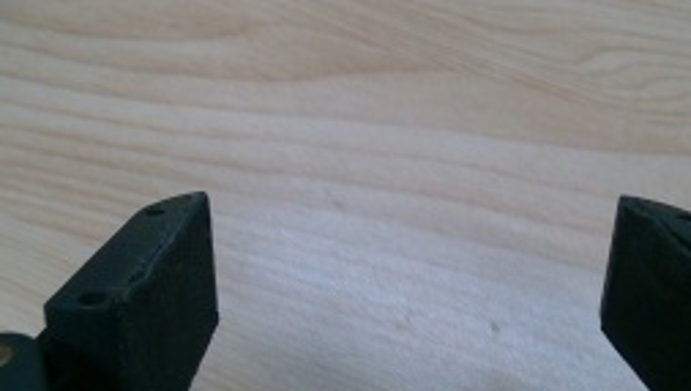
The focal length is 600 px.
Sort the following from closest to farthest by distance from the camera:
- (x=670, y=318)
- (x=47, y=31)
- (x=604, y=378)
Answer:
(x=670, y=318) → (x=604, y=378) → (x=47, y=31)

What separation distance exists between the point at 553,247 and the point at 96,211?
0.361 feet

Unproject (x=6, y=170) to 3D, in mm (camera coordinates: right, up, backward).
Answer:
(-86, 6, -152)

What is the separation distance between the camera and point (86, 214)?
0.14 metres

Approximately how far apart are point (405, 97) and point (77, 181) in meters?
0.09

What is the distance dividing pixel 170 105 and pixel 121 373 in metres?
0.11

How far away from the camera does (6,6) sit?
7.31 inches

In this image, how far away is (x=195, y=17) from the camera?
0.601 ft

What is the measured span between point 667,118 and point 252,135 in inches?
4.47

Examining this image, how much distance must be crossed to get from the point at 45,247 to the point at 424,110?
0.10 metres

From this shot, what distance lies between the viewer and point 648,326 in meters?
0.09

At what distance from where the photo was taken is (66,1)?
187 millimetres

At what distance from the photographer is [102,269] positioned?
73 mm

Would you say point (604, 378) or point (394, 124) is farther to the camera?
point (394, 124)

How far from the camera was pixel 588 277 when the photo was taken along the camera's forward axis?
0.445 ft

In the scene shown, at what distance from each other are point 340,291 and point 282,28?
87 mm

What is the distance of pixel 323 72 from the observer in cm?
17.0

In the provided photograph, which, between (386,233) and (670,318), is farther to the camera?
(386,233)

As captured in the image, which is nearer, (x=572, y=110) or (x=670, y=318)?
(x=670, y=318)

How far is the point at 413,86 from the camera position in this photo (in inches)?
6.60

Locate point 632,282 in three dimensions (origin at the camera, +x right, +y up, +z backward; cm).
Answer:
(4.4, -1.4, -9.0)

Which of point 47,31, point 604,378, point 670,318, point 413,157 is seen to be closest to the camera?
point 670,318

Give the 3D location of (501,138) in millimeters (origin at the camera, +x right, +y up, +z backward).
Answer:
(42, 15, -158)
